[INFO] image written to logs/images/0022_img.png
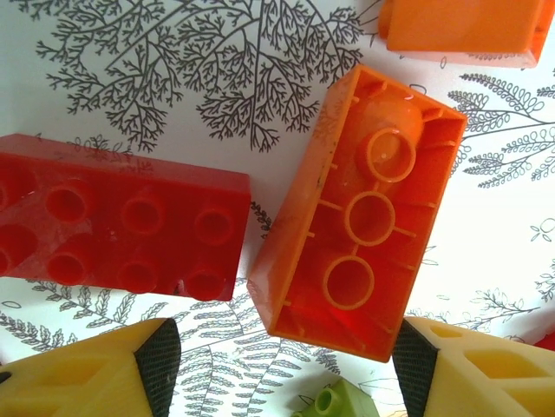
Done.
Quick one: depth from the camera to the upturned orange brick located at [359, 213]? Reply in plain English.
About 8.4 cm.
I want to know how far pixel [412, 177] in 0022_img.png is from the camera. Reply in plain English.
Pixel [412, 177] in 0022_img.png sits about 8.9 cm away.
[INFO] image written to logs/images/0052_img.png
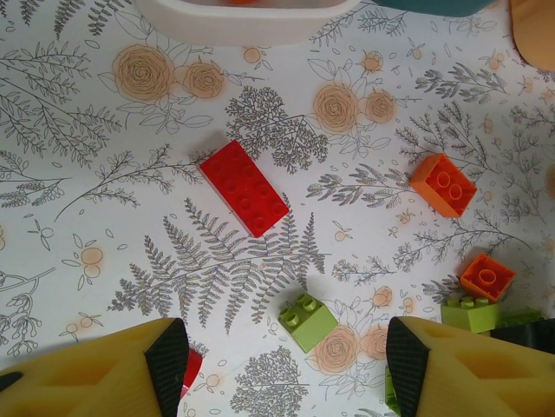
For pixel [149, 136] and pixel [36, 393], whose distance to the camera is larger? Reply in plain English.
Pixel [149, 136] is deeper.
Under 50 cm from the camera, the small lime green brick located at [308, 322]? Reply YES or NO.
YES
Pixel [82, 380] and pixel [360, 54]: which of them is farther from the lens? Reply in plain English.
Pixel [360, 54] is farther.
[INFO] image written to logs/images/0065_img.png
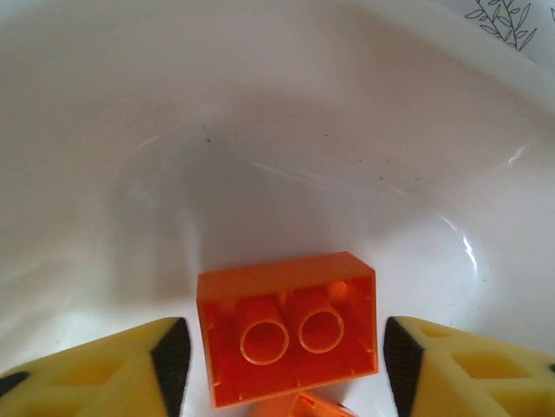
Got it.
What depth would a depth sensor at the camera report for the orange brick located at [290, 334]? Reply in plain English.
Approximately 9.2 cm.
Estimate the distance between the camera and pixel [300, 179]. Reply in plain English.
Roughly 10.2 cm.
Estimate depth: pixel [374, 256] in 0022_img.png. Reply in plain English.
It's about 8.9 cm away.
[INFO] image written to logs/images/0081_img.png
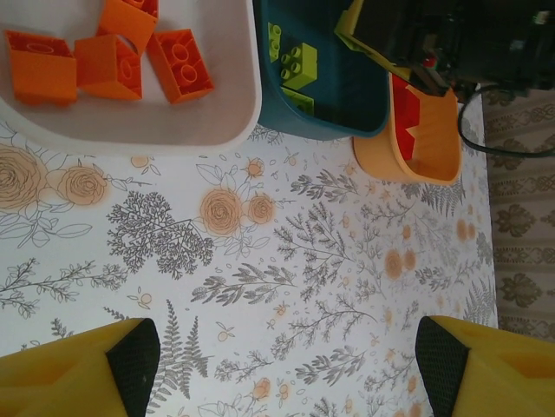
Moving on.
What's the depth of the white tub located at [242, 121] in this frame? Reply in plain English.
24.0 cm, roughly.
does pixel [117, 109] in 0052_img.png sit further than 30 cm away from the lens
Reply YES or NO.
NO
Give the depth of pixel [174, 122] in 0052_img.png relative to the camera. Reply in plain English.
23.9 cm or so.
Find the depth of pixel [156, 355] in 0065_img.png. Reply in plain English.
Roughly 7.2 cm from the viewpoint.
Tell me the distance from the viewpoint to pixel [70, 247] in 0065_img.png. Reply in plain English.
Pixel [70, 247] in 0065_img.png sits about 9.6 cm away.
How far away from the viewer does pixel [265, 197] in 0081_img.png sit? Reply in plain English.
Close to 32.1 cm.
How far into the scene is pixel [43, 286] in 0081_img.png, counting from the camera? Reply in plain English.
Approximately 20.7 cm.
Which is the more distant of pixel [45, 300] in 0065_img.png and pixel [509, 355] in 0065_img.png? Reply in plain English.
The more distant is pixel [45, 300] in 0065_img.png.
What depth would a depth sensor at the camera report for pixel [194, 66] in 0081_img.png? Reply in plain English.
26.2 cm from the camera.
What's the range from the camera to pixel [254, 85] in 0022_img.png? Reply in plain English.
Somewhere near 9.1 cm.
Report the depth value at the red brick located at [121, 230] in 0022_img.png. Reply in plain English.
I'd estimate 8.1 cm.
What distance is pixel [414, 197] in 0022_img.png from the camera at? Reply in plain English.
8.7 cm, roughly.
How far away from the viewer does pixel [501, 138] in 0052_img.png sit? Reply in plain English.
32.6 cm, roughly.
